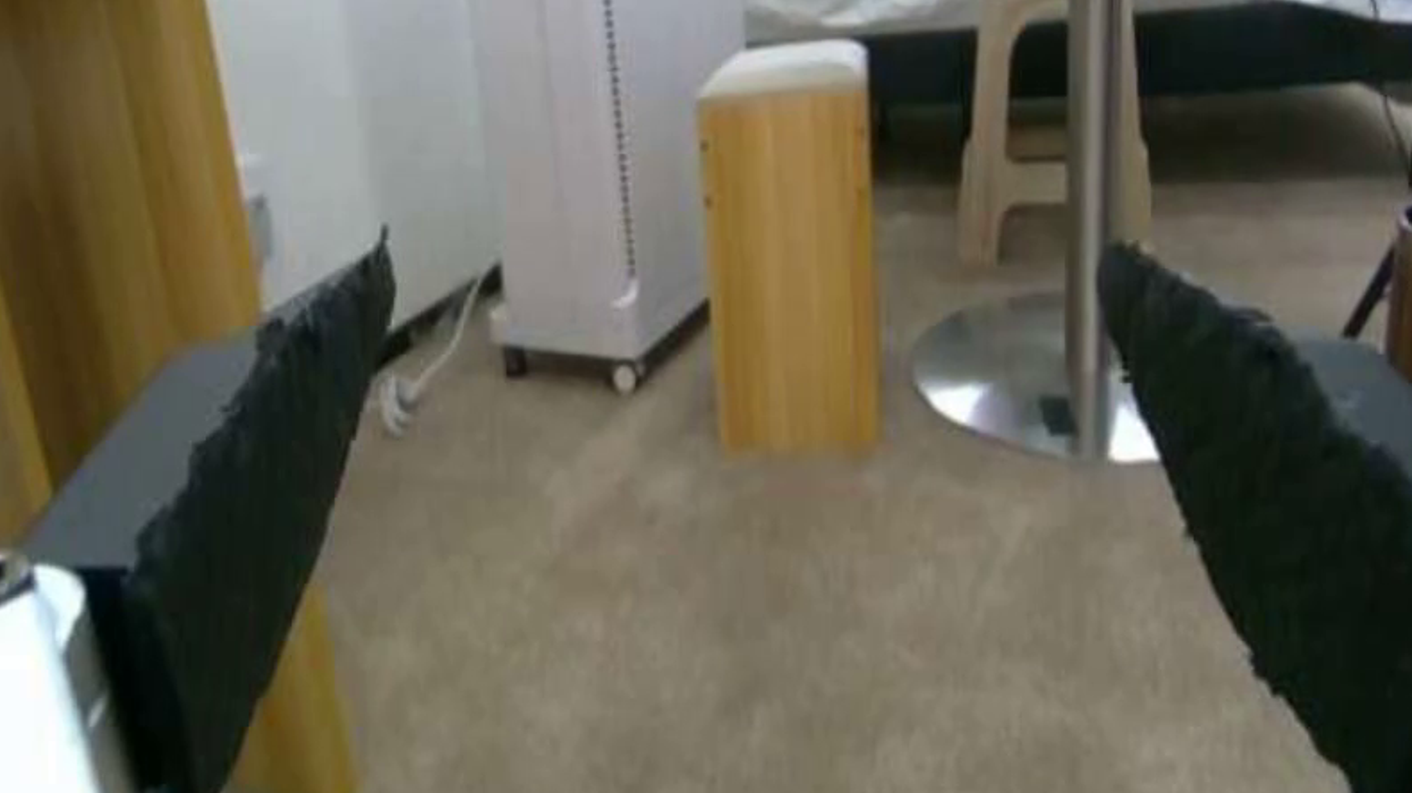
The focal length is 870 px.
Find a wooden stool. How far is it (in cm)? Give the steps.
Location: (786, 249)
Endpoints: (707, 253), (875, 244)
Apparent span = √((875 - 707)² + (253 - 244)²) = 168 px
Physical span ≈ 22.7 cm
Distance from the camera = focal length × physical span / apparent span = 870 × 22.7 / 168 = 117.6 cm
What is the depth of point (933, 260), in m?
1.820
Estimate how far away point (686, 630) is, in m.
0.930
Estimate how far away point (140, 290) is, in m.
0.713
